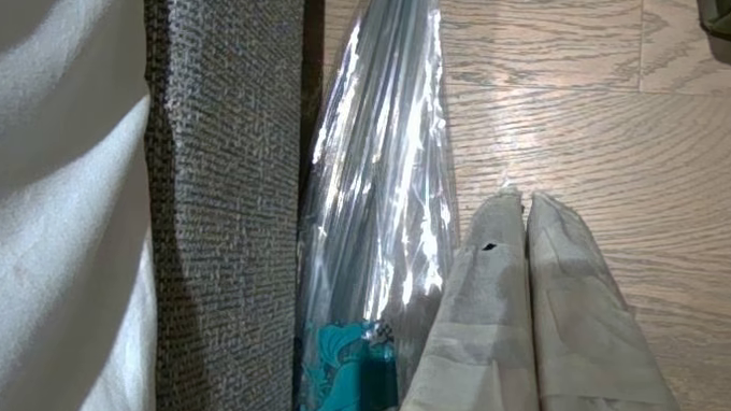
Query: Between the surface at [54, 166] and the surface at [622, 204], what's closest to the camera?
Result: surface at [54, 166]
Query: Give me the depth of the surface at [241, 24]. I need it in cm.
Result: 35.3
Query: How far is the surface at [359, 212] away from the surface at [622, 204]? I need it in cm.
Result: 21.8
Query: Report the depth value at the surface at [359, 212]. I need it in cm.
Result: 52.5
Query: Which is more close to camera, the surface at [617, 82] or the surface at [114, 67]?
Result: surface at [114, 67]
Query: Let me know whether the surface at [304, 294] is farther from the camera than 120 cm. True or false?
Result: False.
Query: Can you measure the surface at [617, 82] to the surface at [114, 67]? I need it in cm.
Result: 42.9
